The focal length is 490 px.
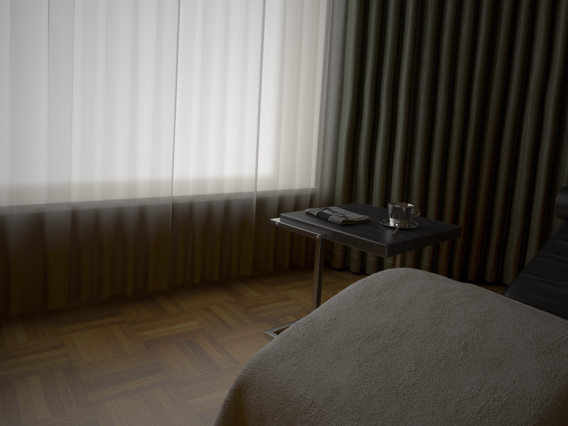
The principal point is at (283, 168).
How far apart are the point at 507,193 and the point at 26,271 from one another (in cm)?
245

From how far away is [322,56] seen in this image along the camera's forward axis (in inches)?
108

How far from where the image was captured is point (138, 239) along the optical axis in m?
2.29

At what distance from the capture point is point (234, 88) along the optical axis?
246cm

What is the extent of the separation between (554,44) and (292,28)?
1.36 metres

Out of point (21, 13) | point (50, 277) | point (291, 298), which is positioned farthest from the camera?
point (291, 298)

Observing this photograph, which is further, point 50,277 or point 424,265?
point 424,265

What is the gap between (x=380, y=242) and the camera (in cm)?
162

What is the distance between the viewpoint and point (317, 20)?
2.64 meters

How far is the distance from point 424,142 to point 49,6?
6.23ft

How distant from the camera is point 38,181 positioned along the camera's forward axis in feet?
6.64

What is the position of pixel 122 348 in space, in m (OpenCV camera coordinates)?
(-0.61, 0.68, 1.86)

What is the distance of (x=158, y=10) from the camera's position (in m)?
2.15

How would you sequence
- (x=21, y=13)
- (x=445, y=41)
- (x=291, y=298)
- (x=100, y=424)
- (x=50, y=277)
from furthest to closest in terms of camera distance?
(x=445, y=41), (x=291, y=298), (x=50, y=277), (x=21, y=13), (x=100, y=424)

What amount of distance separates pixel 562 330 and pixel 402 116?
68.4 inches

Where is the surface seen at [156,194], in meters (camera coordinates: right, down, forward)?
(-0.59, 0.12, 2.26)

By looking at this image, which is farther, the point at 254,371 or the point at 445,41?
the point at 445,41

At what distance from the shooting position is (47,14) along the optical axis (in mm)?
1952

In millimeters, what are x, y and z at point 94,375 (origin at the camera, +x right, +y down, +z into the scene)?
(-647, 703, 1670)

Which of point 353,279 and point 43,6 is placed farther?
point 353,279

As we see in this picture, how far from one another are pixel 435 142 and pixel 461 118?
0.61 ft

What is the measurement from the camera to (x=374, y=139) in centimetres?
279

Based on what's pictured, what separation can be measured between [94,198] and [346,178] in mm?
1355
